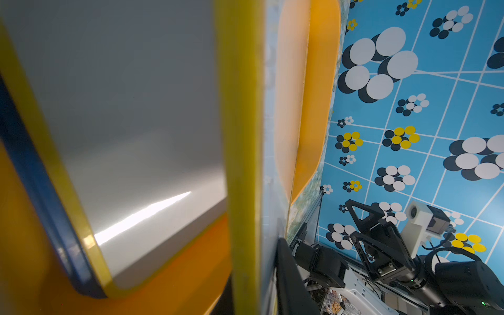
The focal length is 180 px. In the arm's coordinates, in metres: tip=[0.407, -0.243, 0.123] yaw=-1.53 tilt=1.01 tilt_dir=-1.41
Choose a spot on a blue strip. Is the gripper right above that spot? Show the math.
Blue strip: at (72, 266)
Going straight down, the gripper lands at: (167, 193)
Offset right in the picture: about -0.057 m
Offset up in the picture: about -0.011 m
Picture right, in the arm's axes = (cos(yaw), sin(yaw)) = (cos(-1.53), sin(-1.53)) = (0.041, -0.999)
Picture up, in the arm's axes = (-sin(yaw), cos(yaw)) = (0.999, 0.041)
Move = offset right * picture right + offset up * picture up = -0.057 * (0.041, -0.999) + (-0.011) * (0.999, 0.041) = (-0.013, 0.056) m
New position = tip + move = (0.407, -0.243) + (-0.013, 0.056) = (0.394, -0.187) m
Length of the move = sqrt((-0.013)^2 + 0.056^2) = 0.057 m
Lined up (within 0.02 m)? 0.057 >= 0.02, so no
